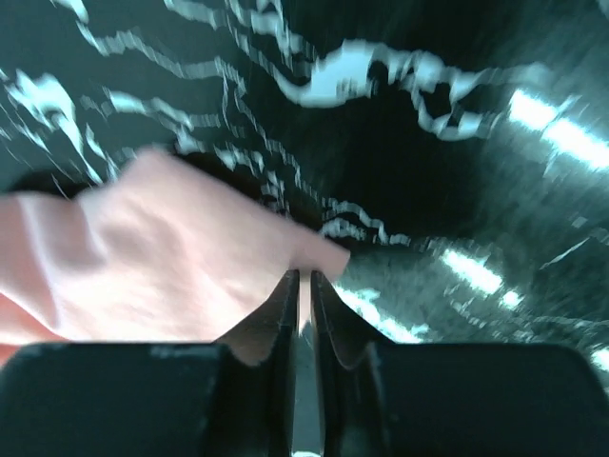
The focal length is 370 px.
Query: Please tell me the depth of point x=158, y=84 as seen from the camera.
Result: Roughly 14.6 cm.
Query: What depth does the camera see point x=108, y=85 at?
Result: Roughly 15.5 cm.
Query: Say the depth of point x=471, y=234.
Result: Roughly 13.0 cm.
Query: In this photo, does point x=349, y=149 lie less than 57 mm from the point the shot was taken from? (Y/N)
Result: N.
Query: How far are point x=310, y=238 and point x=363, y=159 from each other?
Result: Roughly 3.8 cm.
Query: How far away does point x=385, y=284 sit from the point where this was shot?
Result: Roughly 15.3 cm.
